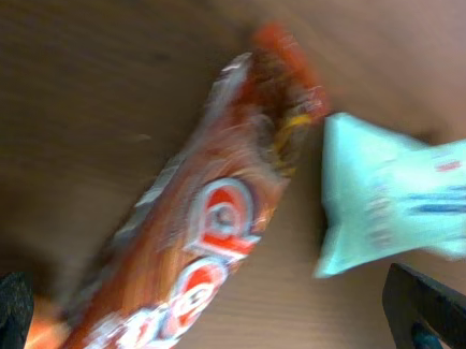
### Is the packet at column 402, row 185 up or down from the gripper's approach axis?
Down

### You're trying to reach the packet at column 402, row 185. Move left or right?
Right

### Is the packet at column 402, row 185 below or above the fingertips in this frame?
Above

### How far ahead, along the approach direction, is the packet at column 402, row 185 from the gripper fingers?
114mm

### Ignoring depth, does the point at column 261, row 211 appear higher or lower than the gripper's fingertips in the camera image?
Higher

